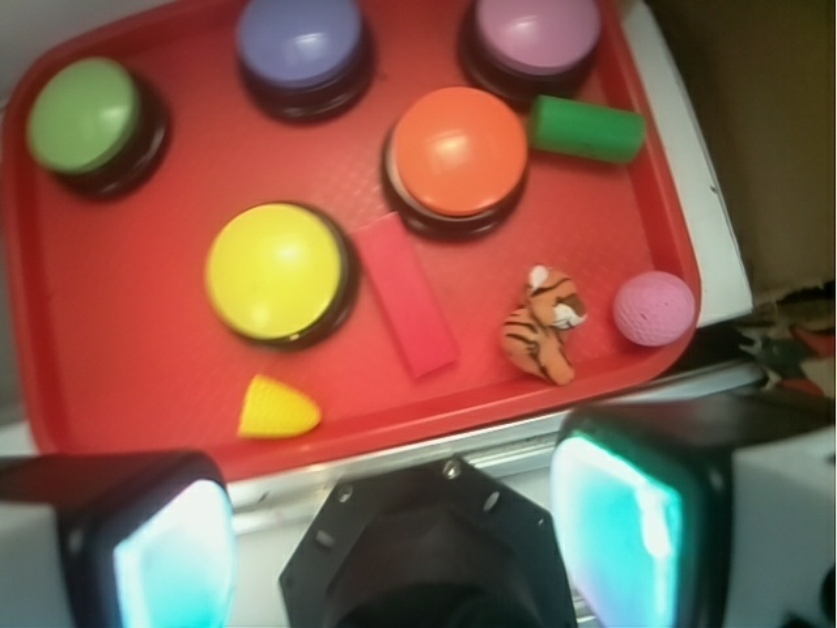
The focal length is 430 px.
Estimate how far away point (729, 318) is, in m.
0.26
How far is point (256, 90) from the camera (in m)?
0.25
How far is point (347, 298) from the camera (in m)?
0.24
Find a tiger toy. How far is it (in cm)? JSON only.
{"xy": [536, 327], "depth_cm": 21.4}
